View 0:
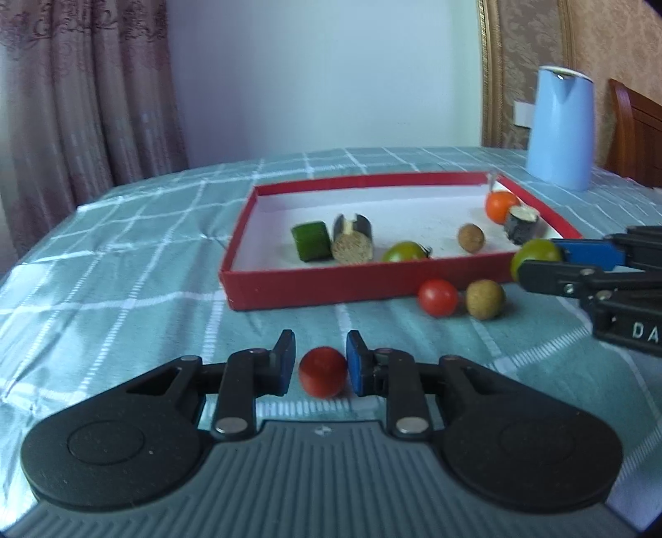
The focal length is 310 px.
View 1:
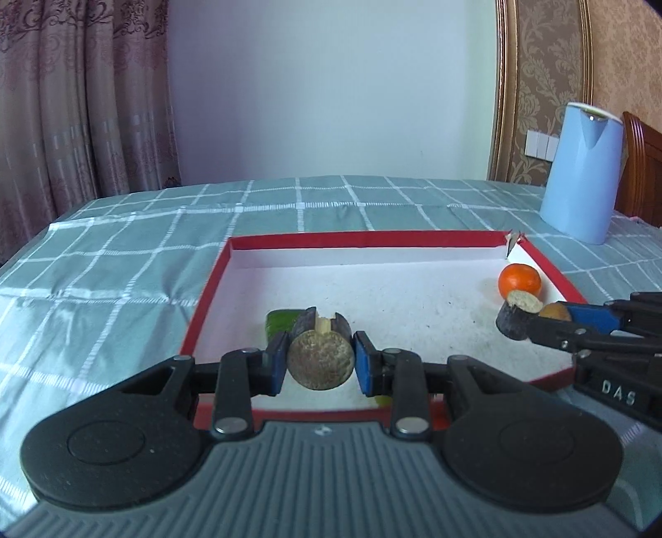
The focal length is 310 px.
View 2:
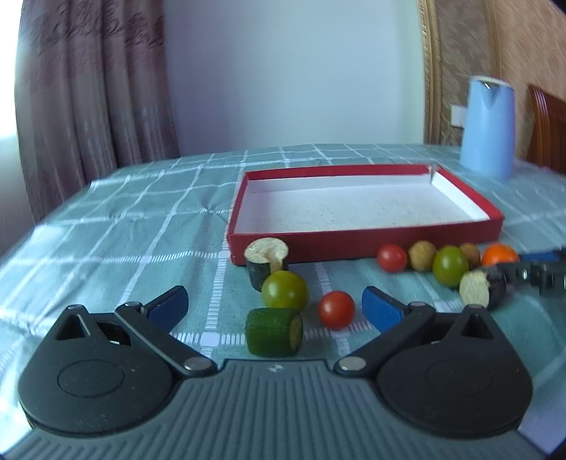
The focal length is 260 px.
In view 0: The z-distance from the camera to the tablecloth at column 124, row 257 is thirty centimetres.
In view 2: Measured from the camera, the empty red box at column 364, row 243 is twenty-three centimetres away.
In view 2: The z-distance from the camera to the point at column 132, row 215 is thirty-six centimetres.
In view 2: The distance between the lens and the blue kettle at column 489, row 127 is forty-two centimetres.
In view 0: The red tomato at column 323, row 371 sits fourteen centimetres from the camera.
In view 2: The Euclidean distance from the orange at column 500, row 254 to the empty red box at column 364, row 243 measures thirteen centimetres.
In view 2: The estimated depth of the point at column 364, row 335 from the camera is sixteen centimetres.
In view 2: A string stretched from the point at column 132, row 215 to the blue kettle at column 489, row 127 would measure seventy-three centimetres.
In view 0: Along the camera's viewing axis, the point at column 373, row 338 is nineteen centimetres out.
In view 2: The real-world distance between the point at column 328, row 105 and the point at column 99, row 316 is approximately one hundred nineteen centimetres.
